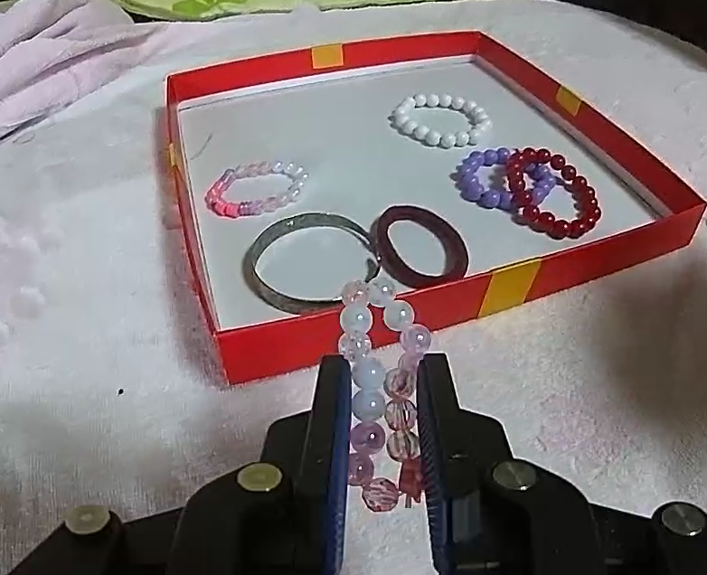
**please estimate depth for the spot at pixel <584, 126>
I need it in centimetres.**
34.3

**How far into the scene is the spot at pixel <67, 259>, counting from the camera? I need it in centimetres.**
27.7

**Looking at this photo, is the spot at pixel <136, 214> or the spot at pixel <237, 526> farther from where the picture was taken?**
spot at pixel <136, 214>

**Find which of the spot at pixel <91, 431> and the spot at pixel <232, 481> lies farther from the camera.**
spot at pixel <91, 431>

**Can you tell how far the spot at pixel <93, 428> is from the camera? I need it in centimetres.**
20.7

